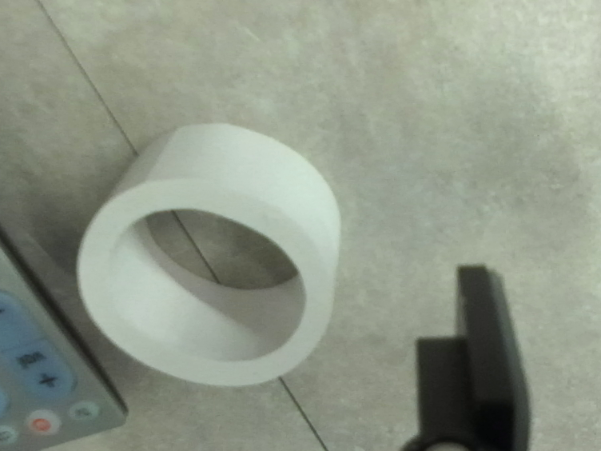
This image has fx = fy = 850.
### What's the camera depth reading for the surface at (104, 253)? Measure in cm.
22.7 cm

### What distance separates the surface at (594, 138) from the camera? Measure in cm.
24.2 cm

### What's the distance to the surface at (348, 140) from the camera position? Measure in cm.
25.0 cm

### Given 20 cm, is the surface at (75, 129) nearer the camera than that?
no

